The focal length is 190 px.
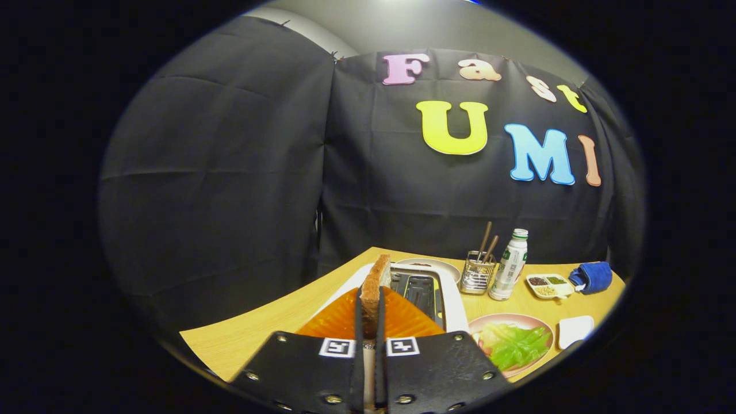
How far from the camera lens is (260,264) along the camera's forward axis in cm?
62.7

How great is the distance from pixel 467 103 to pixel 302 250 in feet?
3.609

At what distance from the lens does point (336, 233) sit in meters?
0.909

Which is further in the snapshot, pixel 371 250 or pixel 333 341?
pixel 371 250

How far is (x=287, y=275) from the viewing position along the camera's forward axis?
0.751m

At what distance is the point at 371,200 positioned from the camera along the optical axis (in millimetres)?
822

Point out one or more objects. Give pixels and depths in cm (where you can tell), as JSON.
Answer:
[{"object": "white toaster", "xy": [453, 305], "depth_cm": 14.2}, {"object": "white tray", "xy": [575, 330]}, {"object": "blue cloth", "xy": [591, 276]}, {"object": "pink plate", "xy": [535, 322]}, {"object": "orange ribbed tray", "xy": [339, 322], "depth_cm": 8.7}, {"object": "green cap", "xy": [521, 233], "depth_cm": 32.4}]

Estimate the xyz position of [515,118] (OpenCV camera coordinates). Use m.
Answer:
(0.632, -0.490, 0.548)

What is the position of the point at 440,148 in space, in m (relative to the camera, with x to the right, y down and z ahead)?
(0.273, -0.313, 0.699)

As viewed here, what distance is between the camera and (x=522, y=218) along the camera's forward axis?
0.588m

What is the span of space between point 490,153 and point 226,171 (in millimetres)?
983

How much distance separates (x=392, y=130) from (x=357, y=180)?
12.03 inches

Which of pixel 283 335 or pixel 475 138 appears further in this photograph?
pixel 475 138

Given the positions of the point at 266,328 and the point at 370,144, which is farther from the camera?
the point at 370,144

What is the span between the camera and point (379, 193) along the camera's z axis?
0.803 m

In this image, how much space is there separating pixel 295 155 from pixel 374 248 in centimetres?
57.5

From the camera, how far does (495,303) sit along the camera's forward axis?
0.334 meters

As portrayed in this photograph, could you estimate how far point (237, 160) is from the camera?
1.660 feet
